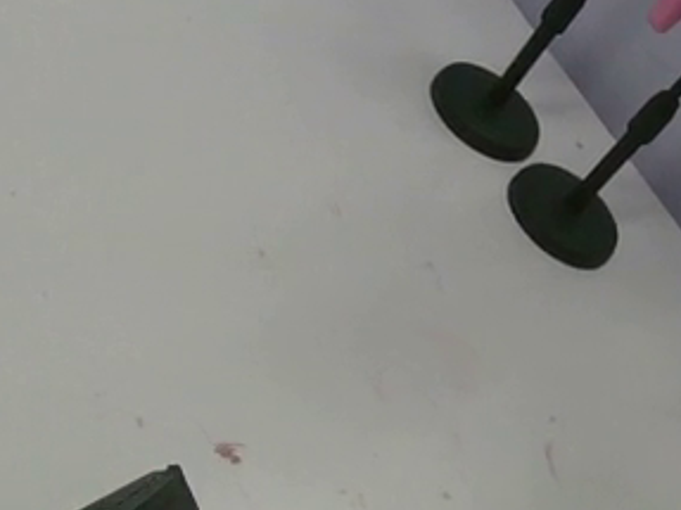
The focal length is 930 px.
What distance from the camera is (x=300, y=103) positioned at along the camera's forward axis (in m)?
0.75

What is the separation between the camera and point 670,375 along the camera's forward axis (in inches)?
29.26

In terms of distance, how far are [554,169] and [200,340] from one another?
404 millimetres

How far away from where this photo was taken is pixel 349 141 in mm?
746

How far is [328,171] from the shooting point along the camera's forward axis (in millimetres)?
710

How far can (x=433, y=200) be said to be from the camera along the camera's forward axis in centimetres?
74.5

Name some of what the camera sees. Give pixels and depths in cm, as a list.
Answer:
- slanted round-base stand [563, 217]: 79.1 cm

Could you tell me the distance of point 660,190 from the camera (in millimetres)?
955

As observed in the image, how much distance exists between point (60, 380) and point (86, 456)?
45mm

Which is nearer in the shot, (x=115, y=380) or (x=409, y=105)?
(x=115, y=380)

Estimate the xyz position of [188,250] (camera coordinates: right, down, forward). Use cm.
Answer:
(-9.1, -0.1, 60.1)

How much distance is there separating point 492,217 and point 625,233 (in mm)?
160

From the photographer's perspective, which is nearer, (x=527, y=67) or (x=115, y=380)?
(x=115, y=380)

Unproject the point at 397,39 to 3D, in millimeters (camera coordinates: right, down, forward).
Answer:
(54, -193, 872)

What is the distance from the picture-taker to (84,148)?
2.032 feet

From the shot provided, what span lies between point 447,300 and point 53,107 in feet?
0.94

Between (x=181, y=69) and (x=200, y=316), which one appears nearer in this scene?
(x=200, y=316)

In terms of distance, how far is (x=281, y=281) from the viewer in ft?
2.03
